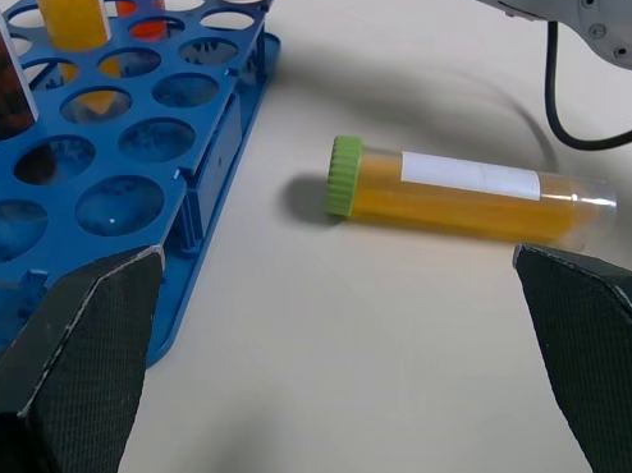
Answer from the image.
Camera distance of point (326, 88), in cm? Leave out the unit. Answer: 30.2
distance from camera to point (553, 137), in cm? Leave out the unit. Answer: 28.2
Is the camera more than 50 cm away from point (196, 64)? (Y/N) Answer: N.
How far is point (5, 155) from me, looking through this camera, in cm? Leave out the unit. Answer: 17.9
